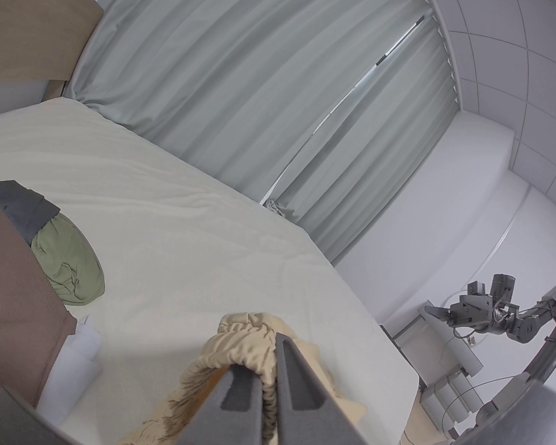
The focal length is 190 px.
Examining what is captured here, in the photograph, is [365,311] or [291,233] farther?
[291,233]

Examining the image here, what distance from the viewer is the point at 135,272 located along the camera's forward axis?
0.278 m

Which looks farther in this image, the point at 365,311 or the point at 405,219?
the point at 405,219

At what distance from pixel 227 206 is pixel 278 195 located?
0.667m

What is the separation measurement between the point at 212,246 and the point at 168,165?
0.531 m

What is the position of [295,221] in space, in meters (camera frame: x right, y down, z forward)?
(0.151, -0.006, 1.702)

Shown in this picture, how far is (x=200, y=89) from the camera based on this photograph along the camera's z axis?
89.0cm

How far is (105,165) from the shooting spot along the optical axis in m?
0.431

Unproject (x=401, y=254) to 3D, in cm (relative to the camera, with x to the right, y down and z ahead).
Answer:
(139.6, 34.4, 194.9)

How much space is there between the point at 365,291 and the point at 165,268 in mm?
2251

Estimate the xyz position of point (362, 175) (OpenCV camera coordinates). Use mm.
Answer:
(783, -442, 1698)

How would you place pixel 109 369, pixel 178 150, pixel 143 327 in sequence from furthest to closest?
pixel 178 150 > pixel 143 327 > pixel 109 369

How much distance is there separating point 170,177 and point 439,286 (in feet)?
8.563

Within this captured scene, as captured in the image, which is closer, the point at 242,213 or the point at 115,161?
the point at 115,161

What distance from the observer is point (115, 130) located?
0.664 m

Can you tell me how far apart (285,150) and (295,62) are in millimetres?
566

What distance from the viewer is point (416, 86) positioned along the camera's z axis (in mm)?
1324

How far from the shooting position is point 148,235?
371 millimetres

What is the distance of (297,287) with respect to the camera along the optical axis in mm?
683

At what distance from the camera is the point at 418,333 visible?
1777 millimetres

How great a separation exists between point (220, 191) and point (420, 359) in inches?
107.86

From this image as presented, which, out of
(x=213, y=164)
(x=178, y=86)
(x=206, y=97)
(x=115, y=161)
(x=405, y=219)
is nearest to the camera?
(x=115, y=161)

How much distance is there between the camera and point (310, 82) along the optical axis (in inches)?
42.05
